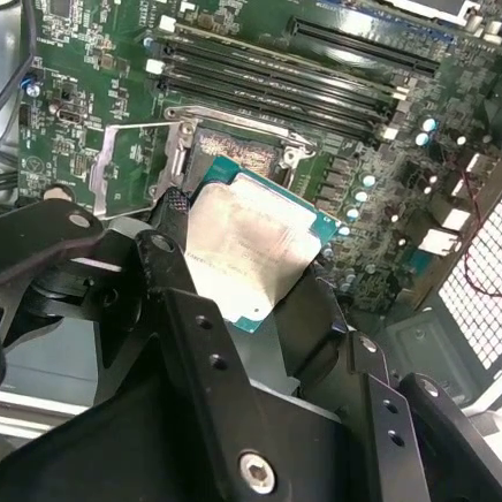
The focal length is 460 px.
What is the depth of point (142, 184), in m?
0.32
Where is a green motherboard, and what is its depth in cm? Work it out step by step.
Pixel: (347, 103)
Opposite edges: (20, 156), (455, 156)
Apparent span = 455 - 20 = 435 px
Physical span ≈ 29.2 cm
Depth = focal length * physical span / apparent span = 460 * 29.2 / 435 = 30.9 cm
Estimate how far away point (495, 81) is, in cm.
27.6
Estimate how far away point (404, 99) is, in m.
0.28
